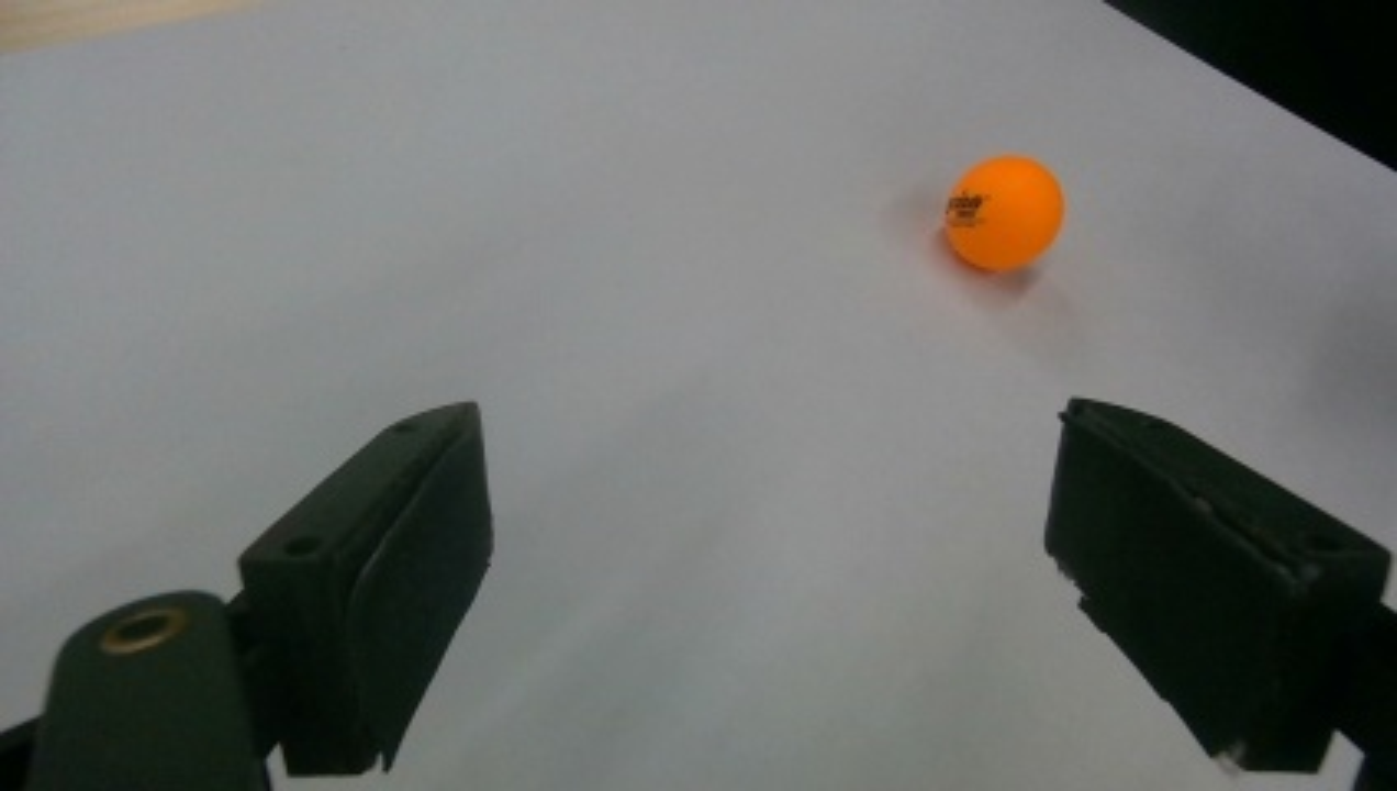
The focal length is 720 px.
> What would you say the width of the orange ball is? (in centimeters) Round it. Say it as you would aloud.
four centimetres
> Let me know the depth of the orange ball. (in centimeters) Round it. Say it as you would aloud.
twenty-four centimetres
